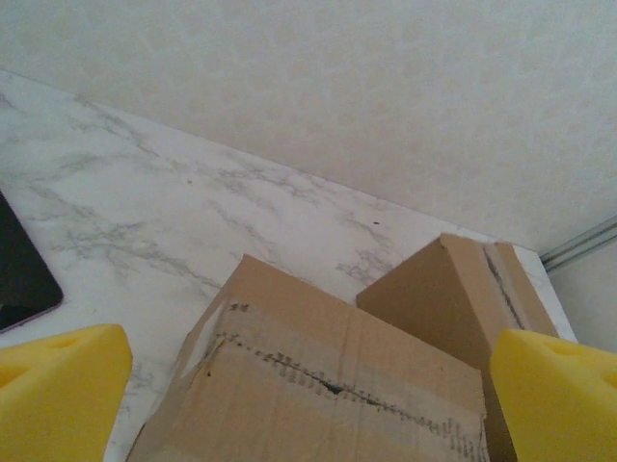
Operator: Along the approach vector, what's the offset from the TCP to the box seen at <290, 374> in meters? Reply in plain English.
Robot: Roughly 0.095 m ahead of the tips.
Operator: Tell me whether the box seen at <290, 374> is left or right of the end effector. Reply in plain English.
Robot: Left, as far as I can tell.
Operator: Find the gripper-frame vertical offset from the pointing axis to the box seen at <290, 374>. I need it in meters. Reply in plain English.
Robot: Should be 0.127 m down.
